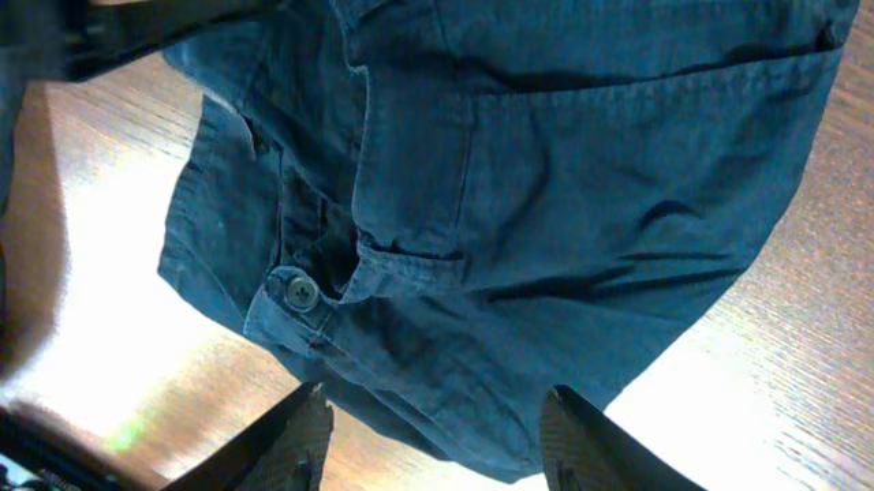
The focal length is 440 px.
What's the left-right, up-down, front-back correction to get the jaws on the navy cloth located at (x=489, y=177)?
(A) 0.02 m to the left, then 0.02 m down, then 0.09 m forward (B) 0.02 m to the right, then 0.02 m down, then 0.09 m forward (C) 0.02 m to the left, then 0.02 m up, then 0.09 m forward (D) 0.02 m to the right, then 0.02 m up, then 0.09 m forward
D

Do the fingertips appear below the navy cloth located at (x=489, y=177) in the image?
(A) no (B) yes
B

